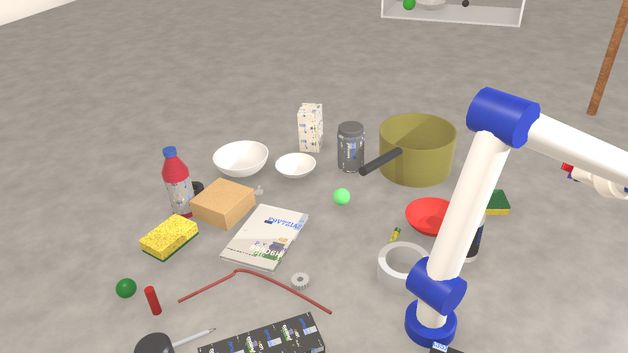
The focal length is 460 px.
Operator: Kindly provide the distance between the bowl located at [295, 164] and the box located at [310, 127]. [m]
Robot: 0.12 m
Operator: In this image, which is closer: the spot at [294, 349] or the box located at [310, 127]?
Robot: the spot at [294, 349]
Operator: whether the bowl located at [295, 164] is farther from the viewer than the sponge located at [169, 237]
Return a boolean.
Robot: true
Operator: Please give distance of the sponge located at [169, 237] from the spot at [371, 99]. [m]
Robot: 0.90 m
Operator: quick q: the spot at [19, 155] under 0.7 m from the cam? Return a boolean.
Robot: false
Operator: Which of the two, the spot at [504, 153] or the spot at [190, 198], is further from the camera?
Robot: the spot at [190, 198]
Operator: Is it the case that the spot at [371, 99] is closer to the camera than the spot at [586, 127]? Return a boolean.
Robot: false
